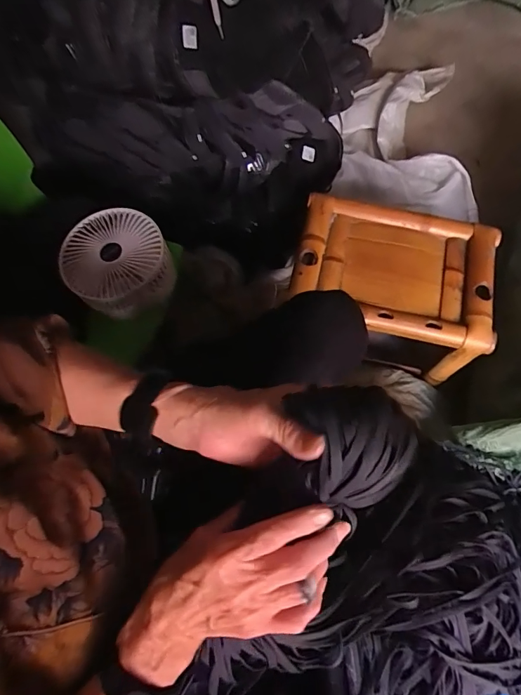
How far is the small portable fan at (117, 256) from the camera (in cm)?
62.9
